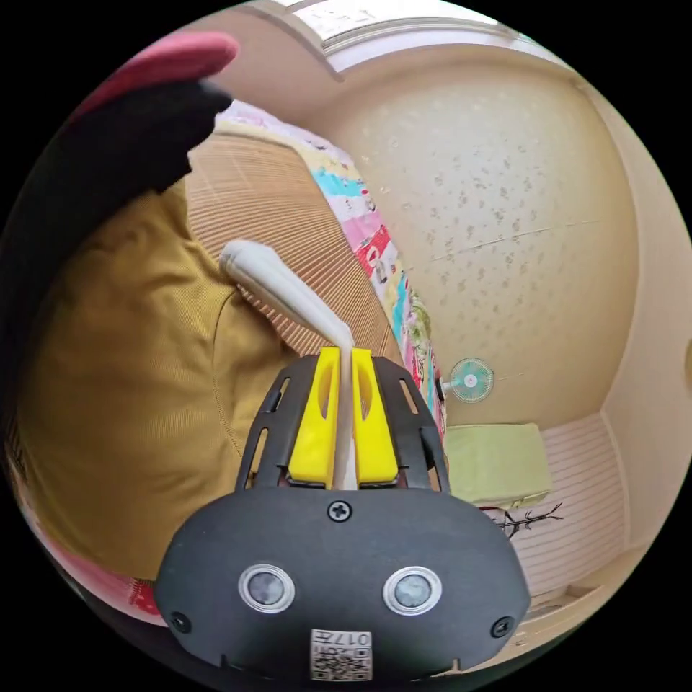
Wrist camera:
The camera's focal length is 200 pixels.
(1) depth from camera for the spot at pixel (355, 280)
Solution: 0.65 m.
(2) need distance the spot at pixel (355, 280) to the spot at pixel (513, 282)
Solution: 1.26 m.
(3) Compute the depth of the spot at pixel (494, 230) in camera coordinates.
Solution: 0.97 m.
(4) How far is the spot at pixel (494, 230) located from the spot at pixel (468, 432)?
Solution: 2.06 m.
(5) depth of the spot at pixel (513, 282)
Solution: 1.10 m.
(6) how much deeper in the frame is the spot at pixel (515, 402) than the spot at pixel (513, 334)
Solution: 0.36 m.
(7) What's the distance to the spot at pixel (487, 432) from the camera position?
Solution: 1.90 m.
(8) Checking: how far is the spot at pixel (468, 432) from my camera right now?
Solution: 2.02 m.
